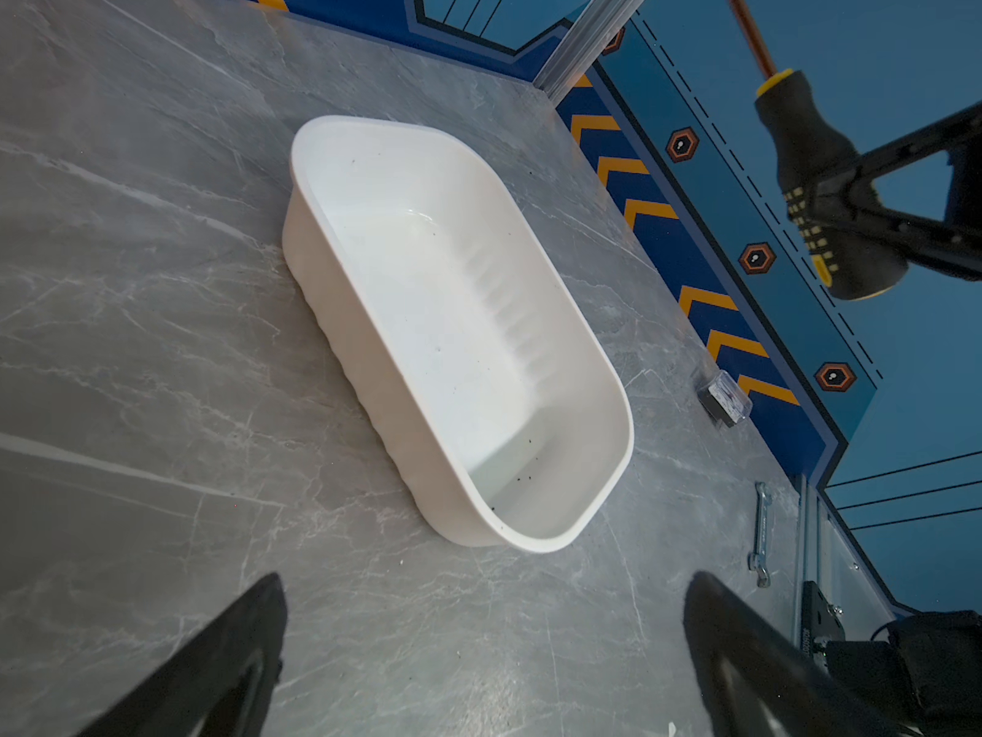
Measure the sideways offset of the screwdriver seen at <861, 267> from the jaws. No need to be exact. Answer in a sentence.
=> Centering the tool tip on the screwdriver seen at <861, 267> calls for a sideways translation of 16 centimetres right.
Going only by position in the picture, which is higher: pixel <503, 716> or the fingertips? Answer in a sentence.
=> In the picture, the fingertips appear higher than pixel <503, 716>.
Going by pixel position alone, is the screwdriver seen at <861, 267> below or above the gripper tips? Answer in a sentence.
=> The screwdriver seen at <861, 267> appears above the gripper tips in the 2D image.
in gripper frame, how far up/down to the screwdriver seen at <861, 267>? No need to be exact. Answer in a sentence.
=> For the arm to point straight at the screwdriver seen at <861, 267>, its up/down shift in the gripper's frame is 4 centimetres up.
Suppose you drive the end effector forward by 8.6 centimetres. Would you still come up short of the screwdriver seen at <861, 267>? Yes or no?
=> yes
